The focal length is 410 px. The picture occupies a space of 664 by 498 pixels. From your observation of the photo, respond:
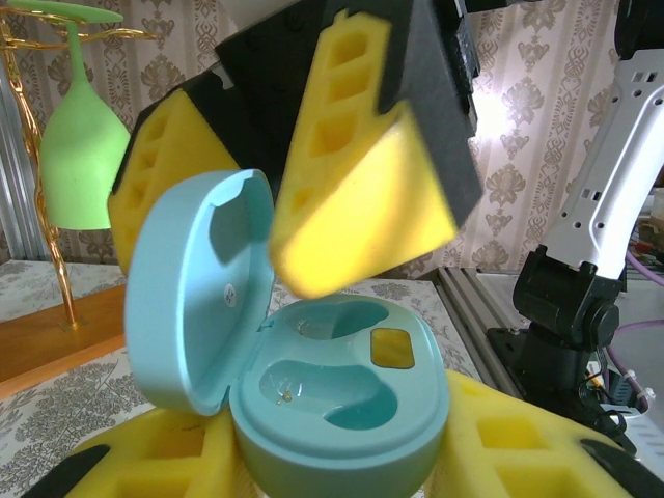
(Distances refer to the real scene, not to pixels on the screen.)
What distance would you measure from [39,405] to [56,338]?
8.9cm

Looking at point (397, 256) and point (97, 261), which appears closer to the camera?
point (397, 256)

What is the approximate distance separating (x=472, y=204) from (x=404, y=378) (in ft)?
0.17

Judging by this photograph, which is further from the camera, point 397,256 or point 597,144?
point 597,144

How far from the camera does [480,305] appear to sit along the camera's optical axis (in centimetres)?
60.9

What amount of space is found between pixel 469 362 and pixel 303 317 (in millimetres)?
435

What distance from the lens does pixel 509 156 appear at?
66.7cm

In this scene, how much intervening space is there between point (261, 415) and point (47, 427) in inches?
15.90

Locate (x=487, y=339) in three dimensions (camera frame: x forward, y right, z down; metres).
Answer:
(0.524, 0.197, 0.117)

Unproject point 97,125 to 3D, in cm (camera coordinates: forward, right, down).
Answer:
(32.8, -19.5, -10.2)

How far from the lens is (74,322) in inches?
18.60

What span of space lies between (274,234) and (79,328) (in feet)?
1.63

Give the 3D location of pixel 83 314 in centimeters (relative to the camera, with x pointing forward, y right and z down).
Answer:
(49.5, -31.1, 8.1)

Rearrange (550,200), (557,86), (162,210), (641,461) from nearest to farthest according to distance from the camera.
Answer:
(162,210)
(641,461)
(557,86)
(550,200)

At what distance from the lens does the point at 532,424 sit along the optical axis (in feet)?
0.22

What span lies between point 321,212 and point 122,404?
0.41 metres

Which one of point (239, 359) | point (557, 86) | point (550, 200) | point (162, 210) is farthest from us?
point (550, 200)

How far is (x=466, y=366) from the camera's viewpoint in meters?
0.47

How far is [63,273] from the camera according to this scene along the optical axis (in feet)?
1.48

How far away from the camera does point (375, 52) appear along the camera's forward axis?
8.3 cm

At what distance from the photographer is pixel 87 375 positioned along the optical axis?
16.58 inches

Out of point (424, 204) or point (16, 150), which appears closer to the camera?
point (424, 204)

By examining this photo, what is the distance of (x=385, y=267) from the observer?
85 mm
